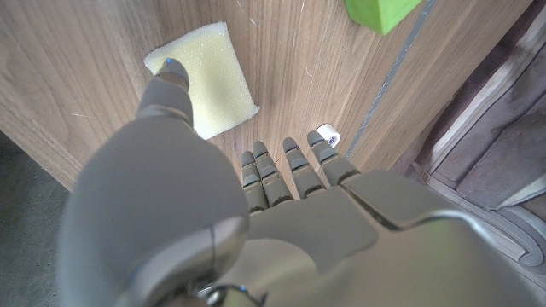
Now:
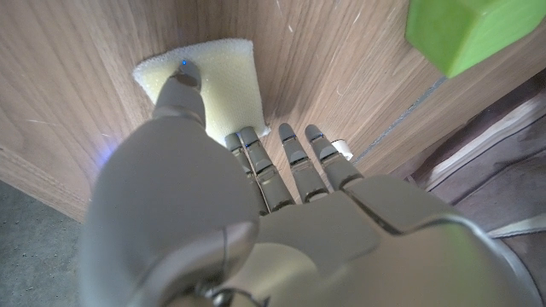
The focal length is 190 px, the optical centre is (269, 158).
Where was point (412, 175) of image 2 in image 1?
[415, 160]
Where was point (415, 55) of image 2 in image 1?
[366, 32]
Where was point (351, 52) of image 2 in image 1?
[307, 35]
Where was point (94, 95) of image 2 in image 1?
[117, 89]
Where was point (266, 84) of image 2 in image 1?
[244, 70]
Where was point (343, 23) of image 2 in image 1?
[293, 12]
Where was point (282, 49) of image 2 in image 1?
[250, 39]
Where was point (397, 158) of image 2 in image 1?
[394, 144]
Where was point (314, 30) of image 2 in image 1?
[271, 20]
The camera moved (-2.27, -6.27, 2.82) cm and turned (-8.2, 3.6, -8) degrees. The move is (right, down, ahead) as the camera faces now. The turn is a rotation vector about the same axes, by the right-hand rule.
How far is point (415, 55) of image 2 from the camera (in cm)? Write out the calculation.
Same point in image 1: (366, 32)
Lens distortion: small, but non-square pixels can throw off triangulation
Estimated depth ≈ 19.6 cm
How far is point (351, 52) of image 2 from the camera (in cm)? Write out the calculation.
Same point in image 1: (307, 35)
Lens distortion: small, but non-square pixels can throw off triangulation
Estimated depth ≈ 16.6 cm
